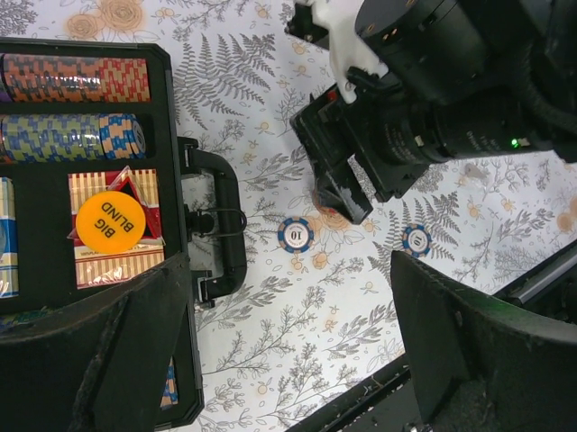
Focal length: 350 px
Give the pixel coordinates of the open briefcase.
[172, 180]
